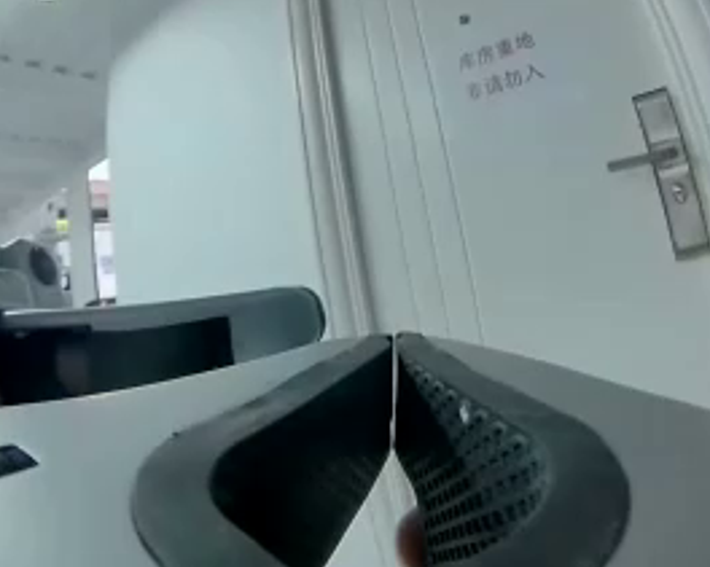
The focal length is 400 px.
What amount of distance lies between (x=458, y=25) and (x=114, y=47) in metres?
2.02

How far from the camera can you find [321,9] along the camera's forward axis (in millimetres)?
998

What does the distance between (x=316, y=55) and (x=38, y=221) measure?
389.2 centimetres

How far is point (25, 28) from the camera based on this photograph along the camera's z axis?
6.033 feet

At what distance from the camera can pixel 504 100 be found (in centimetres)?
77.0

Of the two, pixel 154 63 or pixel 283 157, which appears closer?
pixel 283 157

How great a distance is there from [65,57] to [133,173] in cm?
157.3

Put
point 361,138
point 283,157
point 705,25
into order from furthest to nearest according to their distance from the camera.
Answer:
point 283,157 > point 361,138 > point 705,25

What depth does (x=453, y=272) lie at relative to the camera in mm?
912

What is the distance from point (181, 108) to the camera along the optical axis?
1.42 meters

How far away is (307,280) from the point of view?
43.96 inches

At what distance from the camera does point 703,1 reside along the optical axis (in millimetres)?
459

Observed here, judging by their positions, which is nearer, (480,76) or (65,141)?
(480,76)

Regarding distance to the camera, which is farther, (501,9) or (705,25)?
(501,9)

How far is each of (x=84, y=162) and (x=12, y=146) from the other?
0.64 meters

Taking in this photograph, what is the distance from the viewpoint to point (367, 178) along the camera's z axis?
100.5 centimetres

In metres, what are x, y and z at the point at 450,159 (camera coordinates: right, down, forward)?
(0.215, -0.269, 0.866)

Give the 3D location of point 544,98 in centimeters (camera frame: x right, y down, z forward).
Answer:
(39.4, -36.1, 71.9)

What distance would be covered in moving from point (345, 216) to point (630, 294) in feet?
2.21

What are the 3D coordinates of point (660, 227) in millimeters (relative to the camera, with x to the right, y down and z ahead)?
(563, -69, 646)

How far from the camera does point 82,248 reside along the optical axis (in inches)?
131.54

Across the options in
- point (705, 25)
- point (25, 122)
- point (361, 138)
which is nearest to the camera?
point (705, 25)

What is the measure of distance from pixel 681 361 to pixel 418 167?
0.69 metres
